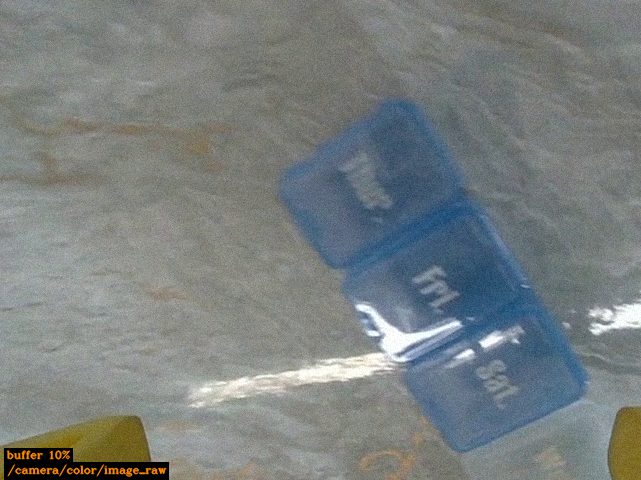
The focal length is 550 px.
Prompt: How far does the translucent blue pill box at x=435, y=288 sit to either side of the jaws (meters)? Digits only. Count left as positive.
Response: -0.014

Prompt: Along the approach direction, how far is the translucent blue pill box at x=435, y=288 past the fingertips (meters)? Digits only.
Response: 0.045

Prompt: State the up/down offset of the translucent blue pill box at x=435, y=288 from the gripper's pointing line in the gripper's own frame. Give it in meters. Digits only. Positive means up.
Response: 0.003

